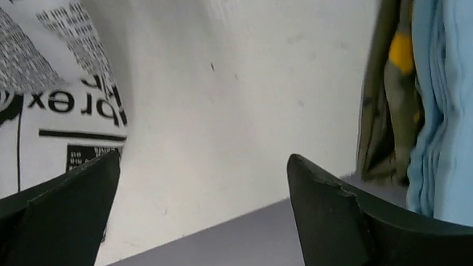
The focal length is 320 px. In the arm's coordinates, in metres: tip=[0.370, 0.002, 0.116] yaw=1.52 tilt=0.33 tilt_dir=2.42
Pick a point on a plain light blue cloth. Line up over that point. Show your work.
Plain light blue cloth: at (439, 194)
Going straight down, the gripper lands at: (177, 63)
Gap right in the image ≈ 0.183 m
Gap up in the image ≈ -0.080 m
Image right, in the arm's axes = (cos(yaw), sin(yaw)) = (cos(1.52), sin(1.52)) = (0.051, 0.999)
Image up, in the arm's axes = (-sin(yaw), cos(yaw)) = (-0.999, 0.051)
Move = gap right × image right + gap up × image up = 0.183 × (0.051, 0.999) + (-0.080) × (-0.999, 0.051) = (0.089, 0.179) m
Goal = tip + move = (0.370, 0.002) + (0.089, 0.179) = (0.459, 0.181) m
Distance to move = √(0.089² + 0.179²) = 0.200 m
Lined up before moving (within 0.02 m)? 0.200 ≥ 0.02, so no
